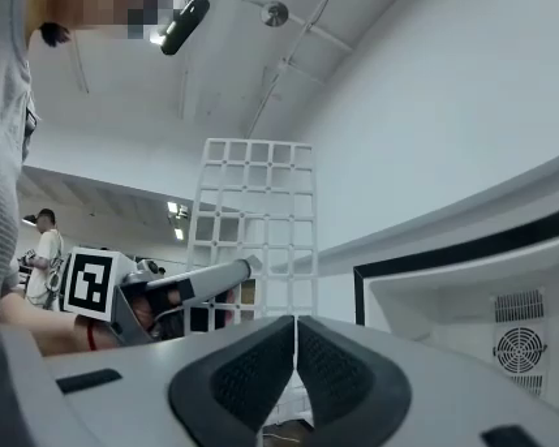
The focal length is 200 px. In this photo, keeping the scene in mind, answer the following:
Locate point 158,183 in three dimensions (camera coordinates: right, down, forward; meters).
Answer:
(-1.367, -0.449, 2.026)

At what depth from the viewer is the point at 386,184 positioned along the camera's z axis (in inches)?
35.61

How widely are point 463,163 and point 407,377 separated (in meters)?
0.868

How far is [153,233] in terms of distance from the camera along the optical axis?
447.3 centimetres

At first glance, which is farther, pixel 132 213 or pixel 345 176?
pixel 132 213

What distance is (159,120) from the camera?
7.231 feet

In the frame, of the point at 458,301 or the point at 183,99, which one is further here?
the point at 183,99

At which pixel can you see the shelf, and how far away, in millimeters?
[252,224], 2492 millimeters

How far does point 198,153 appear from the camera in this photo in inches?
92.08

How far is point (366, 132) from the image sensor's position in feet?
3.550

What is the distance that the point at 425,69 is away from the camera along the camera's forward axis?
0.696m

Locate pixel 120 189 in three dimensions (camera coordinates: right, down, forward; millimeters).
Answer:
(-1831, -381, 1935)

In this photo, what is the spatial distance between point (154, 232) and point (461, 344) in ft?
17.945

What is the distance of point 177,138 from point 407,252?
2.673 meters

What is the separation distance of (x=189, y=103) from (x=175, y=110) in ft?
1.150

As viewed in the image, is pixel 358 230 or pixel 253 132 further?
pixel 253 132

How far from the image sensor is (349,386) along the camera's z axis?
63mm

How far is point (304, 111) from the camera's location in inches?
80.43
